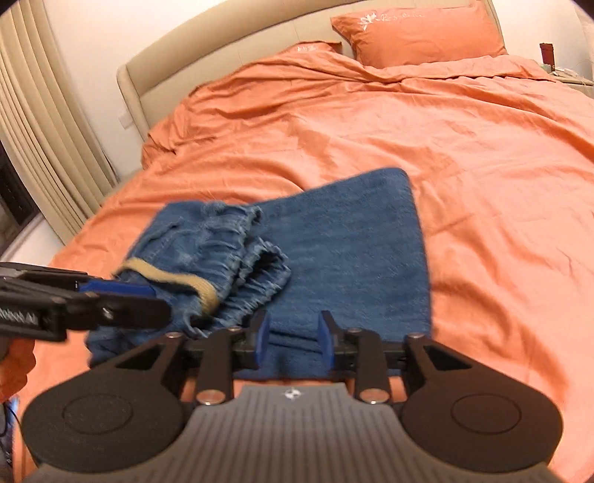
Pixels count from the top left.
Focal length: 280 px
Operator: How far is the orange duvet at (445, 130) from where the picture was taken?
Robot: 36.0 centimeters.
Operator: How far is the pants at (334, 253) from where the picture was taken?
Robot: 25.1 centimeters.
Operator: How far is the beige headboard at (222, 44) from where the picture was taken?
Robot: 100.8 centimeters.
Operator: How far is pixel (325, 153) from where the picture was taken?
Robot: 42.0 centimeters.
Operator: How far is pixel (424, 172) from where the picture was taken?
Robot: 30.0 centimeters.
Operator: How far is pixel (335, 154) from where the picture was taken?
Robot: 40.4 centimeters.
